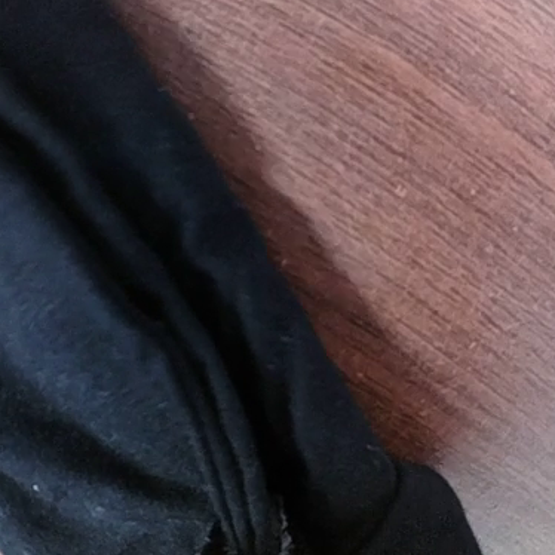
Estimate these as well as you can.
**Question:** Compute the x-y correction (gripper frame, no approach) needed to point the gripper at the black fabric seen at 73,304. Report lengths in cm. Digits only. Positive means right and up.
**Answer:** -3.2, 4.6

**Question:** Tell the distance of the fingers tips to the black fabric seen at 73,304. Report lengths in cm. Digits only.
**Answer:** 5.7

